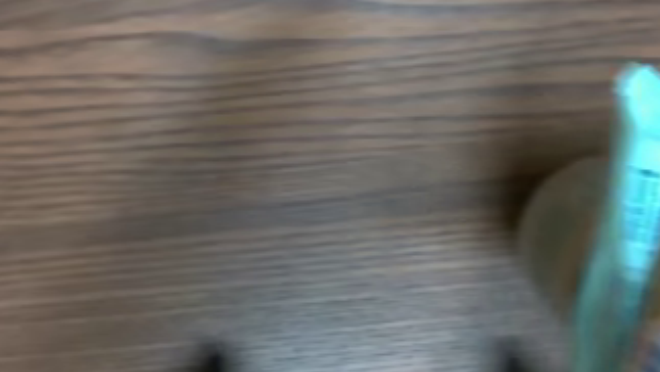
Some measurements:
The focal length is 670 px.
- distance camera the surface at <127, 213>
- ~25.5 cm
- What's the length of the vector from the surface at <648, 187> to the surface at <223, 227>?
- ~15.7 cm
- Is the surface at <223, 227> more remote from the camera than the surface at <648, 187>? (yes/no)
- yes
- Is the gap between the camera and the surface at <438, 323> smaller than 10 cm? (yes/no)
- no
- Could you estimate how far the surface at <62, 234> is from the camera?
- ~25.6 cm
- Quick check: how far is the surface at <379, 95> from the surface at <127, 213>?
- ~10.5 cm
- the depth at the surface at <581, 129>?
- ~25.0 cm
